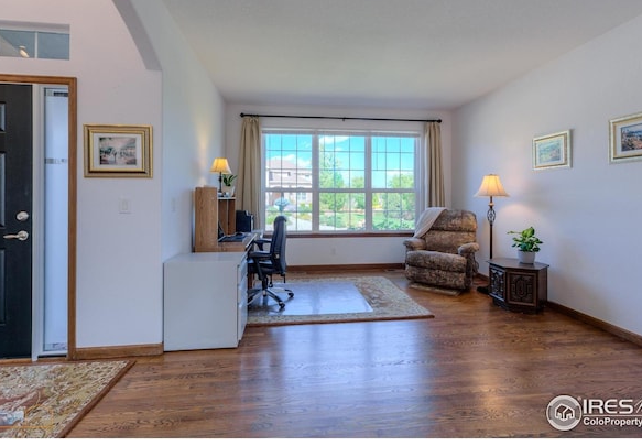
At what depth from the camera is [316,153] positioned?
17.5 feet

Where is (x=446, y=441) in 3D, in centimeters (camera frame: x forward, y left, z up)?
(144, -58, -101)

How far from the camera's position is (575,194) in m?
3.11

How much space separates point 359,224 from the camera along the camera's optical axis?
216 inches

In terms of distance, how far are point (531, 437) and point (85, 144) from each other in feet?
10.6

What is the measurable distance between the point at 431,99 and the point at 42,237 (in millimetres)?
4873

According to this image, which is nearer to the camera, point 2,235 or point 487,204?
point 2,235

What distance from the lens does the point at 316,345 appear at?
8.32 ft

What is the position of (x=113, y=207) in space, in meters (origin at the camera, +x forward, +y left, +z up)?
(2.36, 1.51, 0.11)

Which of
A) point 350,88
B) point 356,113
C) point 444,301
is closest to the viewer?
point 444,301

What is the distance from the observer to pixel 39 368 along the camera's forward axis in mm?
2215

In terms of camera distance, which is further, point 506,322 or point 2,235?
point 506,322

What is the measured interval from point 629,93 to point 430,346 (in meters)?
2.68

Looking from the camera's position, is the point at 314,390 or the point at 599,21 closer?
the point at 314,390

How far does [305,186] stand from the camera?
5342mm

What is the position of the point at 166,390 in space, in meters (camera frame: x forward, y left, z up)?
(1.94, 0.93, -1.01)

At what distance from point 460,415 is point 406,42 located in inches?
120

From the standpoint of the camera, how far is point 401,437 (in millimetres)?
1486

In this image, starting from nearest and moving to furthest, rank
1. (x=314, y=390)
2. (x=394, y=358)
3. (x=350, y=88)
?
(x=314, y=390) < (x=394, y=358) < (x=350, y=88)

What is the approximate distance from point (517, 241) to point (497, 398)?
229 centimetres

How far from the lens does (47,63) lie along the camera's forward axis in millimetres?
2300

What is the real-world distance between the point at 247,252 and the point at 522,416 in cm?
248

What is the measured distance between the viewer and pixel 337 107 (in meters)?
5.23
